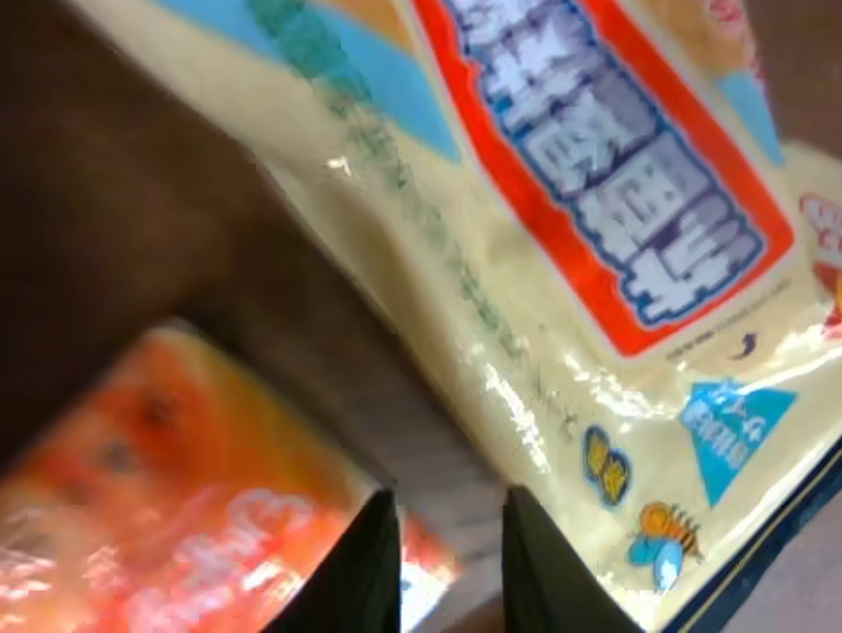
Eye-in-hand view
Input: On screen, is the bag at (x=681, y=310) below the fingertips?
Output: No
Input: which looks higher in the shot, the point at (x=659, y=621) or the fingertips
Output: The fingertips
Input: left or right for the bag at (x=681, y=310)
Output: Right
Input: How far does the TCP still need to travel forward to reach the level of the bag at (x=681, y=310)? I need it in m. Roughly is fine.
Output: 0.03 m
